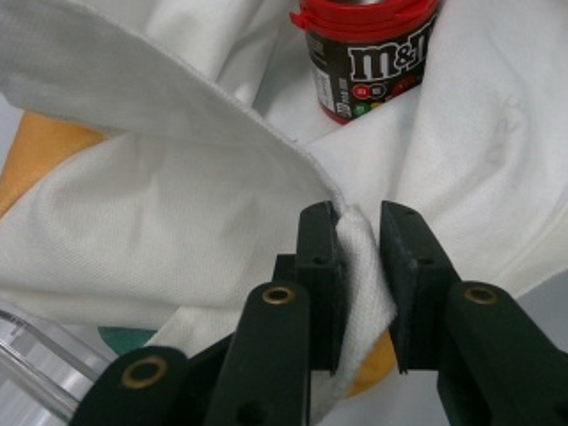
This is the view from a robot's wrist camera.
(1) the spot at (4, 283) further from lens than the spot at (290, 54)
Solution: Nope.
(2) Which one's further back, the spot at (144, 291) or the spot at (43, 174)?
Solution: The spot at (43, 174).
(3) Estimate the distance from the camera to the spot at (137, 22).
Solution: 0.191 m.
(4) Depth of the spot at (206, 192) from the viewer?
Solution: 0.136 m.
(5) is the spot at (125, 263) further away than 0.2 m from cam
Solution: Nope.
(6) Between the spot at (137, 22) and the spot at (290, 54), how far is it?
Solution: 0.096 m.
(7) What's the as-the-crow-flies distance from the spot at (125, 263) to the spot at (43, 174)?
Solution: 0.052 m.
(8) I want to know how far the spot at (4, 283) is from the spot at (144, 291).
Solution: 0.044 m.
